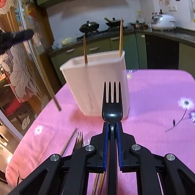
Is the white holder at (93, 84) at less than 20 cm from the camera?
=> no
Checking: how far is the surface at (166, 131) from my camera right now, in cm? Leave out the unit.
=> 21.3
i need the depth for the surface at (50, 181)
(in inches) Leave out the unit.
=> 1.9
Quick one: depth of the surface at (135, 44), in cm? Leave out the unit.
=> 149.7
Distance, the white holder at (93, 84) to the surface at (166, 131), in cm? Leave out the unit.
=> 19.8
